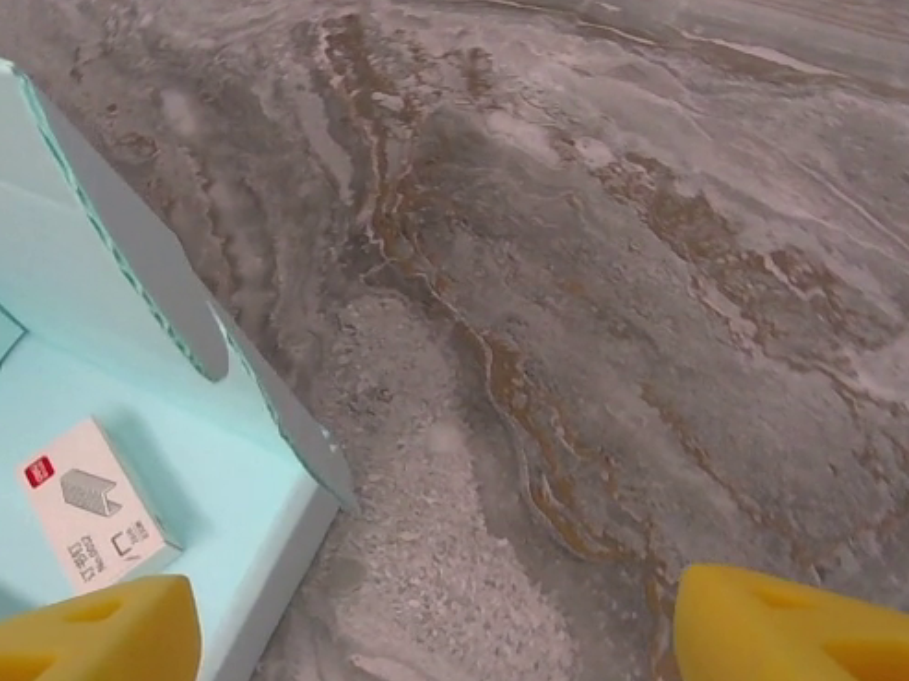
required lateral move for the small white staple box at (104, 534) = left
depth at the small white staple box at (104, 534) (inches) = 8.7
